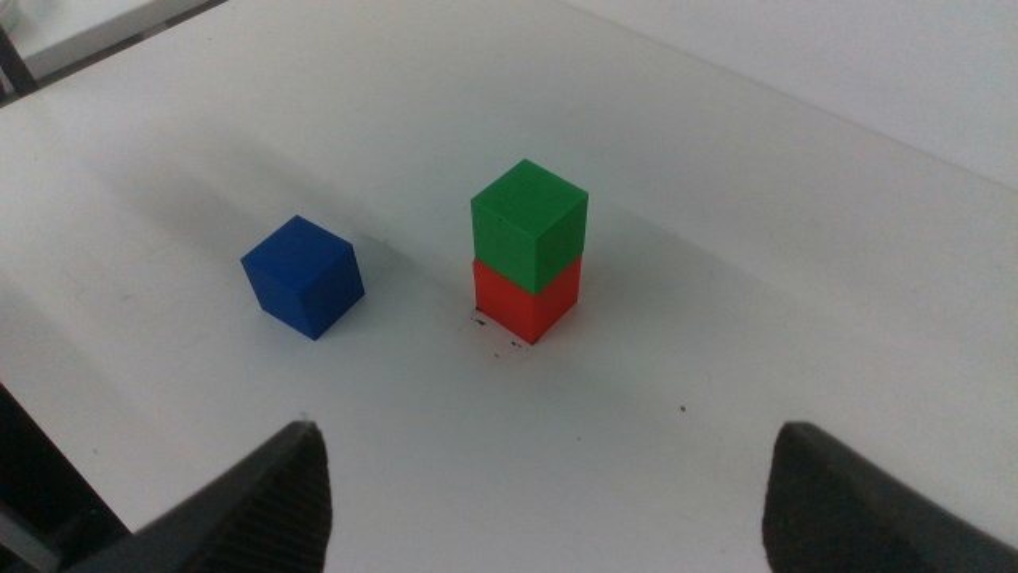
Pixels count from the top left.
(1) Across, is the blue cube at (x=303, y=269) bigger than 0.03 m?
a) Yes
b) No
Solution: a
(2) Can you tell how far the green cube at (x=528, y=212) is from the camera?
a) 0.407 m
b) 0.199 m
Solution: a
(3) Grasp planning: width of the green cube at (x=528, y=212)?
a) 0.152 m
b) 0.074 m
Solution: b
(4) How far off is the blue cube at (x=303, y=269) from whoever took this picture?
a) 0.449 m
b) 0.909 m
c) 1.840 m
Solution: a
